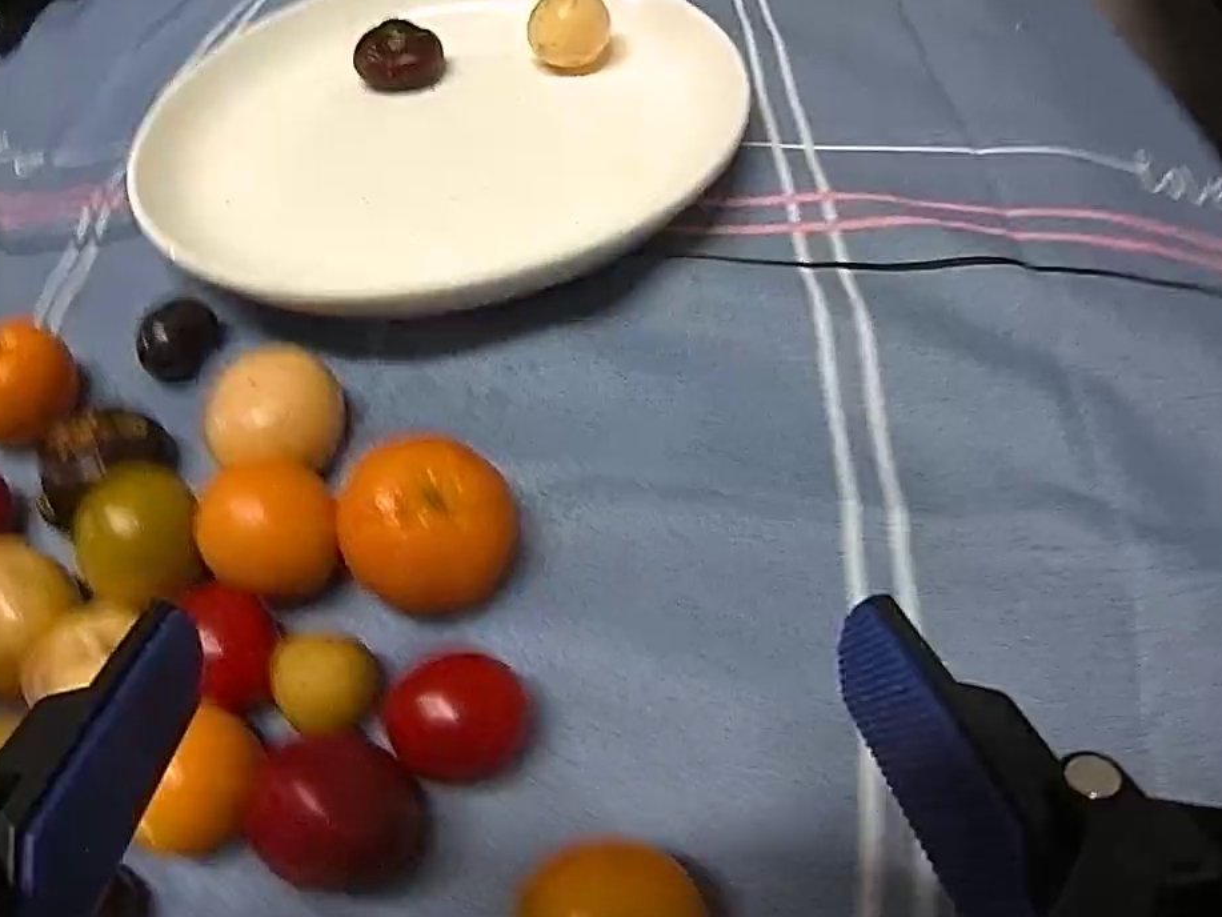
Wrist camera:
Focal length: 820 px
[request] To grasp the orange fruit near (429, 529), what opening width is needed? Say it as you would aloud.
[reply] four centimetres
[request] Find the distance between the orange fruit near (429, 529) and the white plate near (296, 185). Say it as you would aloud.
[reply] twenty centimetres
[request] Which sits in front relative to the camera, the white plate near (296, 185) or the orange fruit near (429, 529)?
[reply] the orange fruit
